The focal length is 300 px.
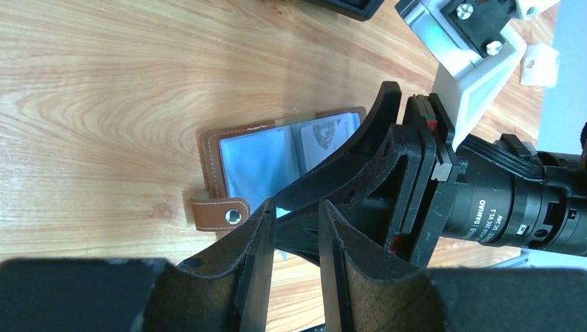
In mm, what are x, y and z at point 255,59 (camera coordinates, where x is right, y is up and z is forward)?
(-27, 78, 220)

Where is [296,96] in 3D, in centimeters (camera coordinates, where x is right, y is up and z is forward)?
(0.2, 5.6, 24.6)

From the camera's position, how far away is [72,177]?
0.534ft

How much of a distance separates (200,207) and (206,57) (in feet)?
0.322

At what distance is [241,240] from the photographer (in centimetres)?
9.0

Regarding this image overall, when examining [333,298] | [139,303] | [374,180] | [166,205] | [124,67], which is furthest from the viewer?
[166,205]

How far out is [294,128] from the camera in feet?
0.776

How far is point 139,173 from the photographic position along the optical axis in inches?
7.17

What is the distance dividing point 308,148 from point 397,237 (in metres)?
0.107

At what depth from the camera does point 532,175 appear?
15.1 centimetres

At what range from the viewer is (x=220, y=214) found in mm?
191

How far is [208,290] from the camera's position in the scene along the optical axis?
1.68 inches

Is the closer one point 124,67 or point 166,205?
point 124,67

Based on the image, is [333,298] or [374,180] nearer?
[333,298]

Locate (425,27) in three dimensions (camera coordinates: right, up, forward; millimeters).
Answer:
(54, 57, 122)

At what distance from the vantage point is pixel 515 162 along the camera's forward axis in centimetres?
15.5

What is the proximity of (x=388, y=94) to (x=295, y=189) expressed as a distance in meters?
0.093

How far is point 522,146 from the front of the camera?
6.58 inches

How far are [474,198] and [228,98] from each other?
0.535 feet

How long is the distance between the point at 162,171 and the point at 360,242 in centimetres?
14.5

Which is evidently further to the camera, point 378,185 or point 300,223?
point 300,223

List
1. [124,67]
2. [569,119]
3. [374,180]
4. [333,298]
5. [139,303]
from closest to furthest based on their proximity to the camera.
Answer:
[139,303] → [333,298] → [374,180] → [124,67] → [569,119]

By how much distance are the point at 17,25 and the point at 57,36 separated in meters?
0.014
